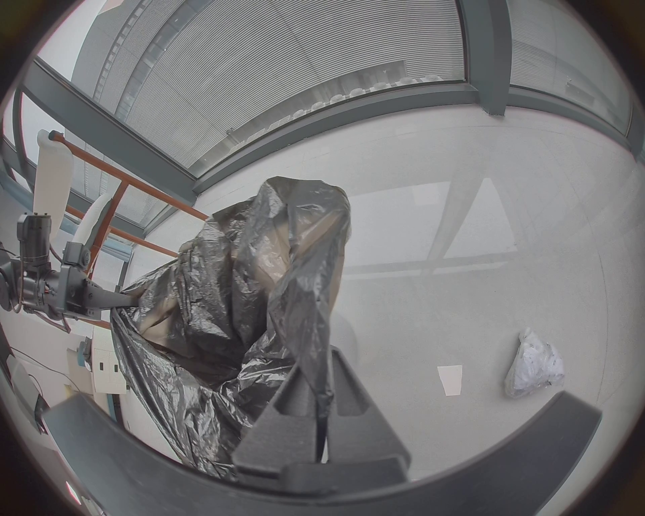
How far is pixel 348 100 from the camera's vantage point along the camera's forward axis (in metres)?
0.480

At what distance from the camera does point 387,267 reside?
0.319 metres

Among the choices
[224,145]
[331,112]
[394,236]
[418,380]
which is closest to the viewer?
[418,380]

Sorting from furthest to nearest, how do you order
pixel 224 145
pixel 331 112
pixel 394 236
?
pixel 224 145, pixel 331 112, pixel 394 236

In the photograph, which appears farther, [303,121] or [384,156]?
[303,121]

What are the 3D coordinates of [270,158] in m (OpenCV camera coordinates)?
(-0.204, -0.415, 0.637)

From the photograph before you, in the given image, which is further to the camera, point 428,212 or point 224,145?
point 224,145

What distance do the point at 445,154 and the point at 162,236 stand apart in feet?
5.396

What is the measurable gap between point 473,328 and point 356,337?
20.9cm

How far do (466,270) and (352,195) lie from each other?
11.40 inches

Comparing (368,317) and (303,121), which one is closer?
(368,317)

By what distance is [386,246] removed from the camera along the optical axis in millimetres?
331

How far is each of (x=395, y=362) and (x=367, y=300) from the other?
12.4 centimetres

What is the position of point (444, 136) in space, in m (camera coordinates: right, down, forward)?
(0.319, -0.318, 0.333)

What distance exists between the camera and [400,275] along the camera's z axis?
0.305m

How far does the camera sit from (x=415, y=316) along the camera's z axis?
274 millimetres

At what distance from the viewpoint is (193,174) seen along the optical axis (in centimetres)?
84.2

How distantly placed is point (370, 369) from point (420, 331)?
0.361 ft

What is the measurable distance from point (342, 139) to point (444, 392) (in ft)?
2.222

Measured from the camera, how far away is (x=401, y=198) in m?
0.342

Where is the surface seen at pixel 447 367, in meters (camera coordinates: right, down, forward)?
(0.212, 0.179, 0.223)

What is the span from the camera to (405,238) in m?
0.317

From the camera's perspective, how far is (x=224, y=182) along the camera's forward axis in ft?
2.500
